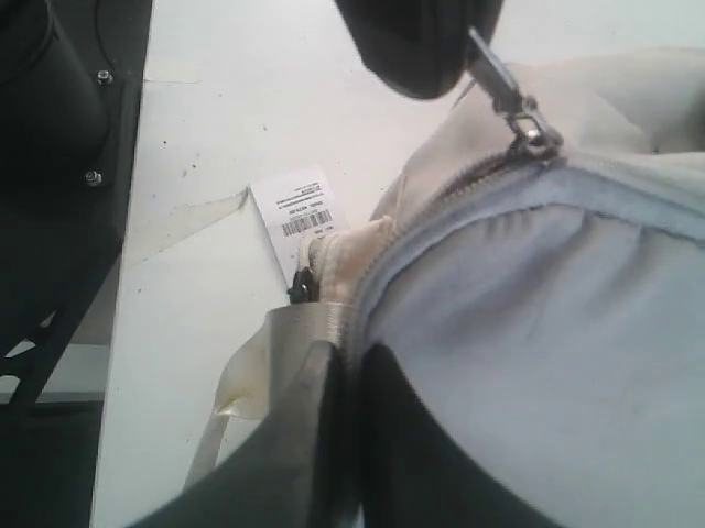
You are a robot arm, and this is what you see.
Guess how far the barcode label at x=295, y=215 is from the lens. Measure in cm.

33.1

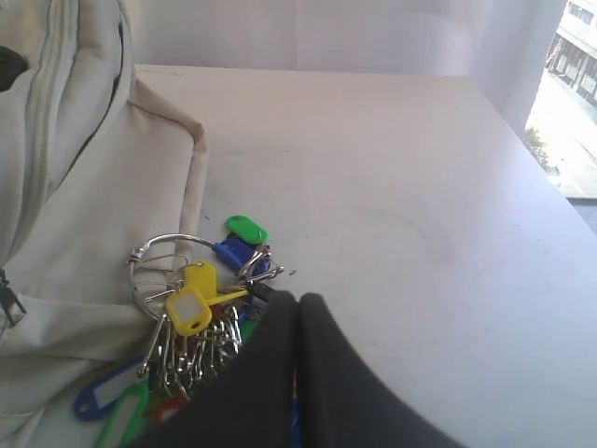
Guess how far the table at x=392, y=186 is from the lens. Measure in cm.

45.4

